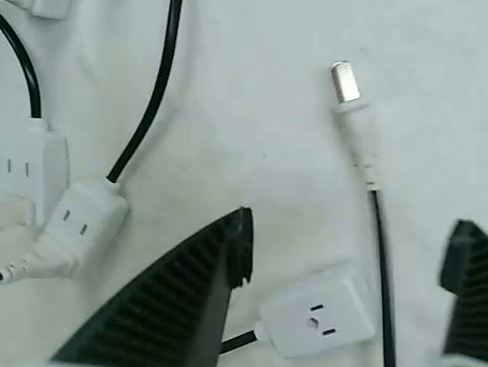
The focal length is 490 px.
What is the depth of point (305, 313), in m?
0.23
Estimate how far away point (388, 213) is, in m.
0.21
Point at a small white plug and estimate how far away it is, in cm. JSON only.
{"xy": [89, 215], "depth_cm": 25.4}
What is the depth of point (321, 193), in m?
0.22
